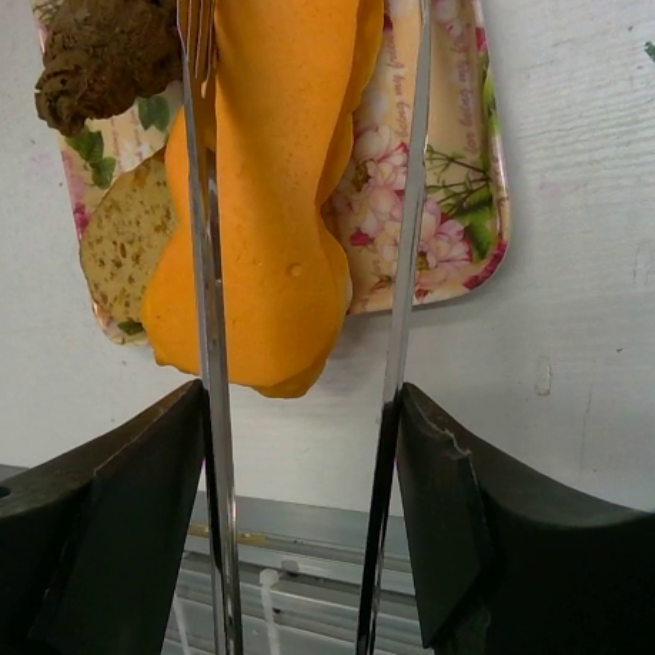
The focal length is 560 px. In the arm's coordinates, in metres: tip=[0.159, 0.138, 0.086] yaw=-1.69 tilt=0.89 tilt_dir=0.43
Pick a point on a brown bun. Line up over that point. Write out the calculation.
Brown bun: pixel (103, 56)
Going straight down, the gripper lands at: (419, 351)
Offset right in the image: about -0.091 m
Offset up in the image: about 0.103 m
Image right, in the arm's axes = (cos(yaw), sin(yaw)) = (cos(-1.69), sin(-1.69)) = (-0.119, -0.993)
Image up, in the arm's axes = (-sin(yaw), cos(yaw)) = (0.993, -0.119)
Move = offset right * image right + offset up * image up = -0.091 * (-0.119, -0.993) + 0.103 * (0.993, -0.119) = (0.113, 0.078) m
Goal = tip + move = (0.159, 0.138) + (0.113, 0.078) = (0.272, 0.216) m
Distance to move = sqrt(0.113^2 + 0.078^2) = 0.137 m
Lined up already (within 0.02 m)? 0.137 >= 0.02, so no
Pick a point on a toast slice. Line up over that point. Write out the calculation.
Toast slice: pixel (124, 241)
Going straight down, the gripper lands at: (419, 351)
Offset right in the image: about -0.134 m
Offset up in the image: about 0.040 m
Image right, in the arm's axes = (cos(yaw), sin(yaw)) = (cos(-1.69), sin(-1.69)) = (-0.119, -0.993)
Image up, in the arm's axes = (-sin(yaw), cos(yaw)) = (0.993, -0.119)
Move = offset right * image right + offset up * image up = -0.134 * (-0.119, -0.993) + 0.040 * (0.993, -0.119) = (0.056, 0.128) m
Goal = tip + move = (0.159, 0.138) + (0.056, 0.128) = (0.215, 0.266) m
Distance to move = sqrt(0.056^2 + 0.128^2) = 0.140 m
Lined up already (within 0.02 m)? 0.140 >= 0.02, so no
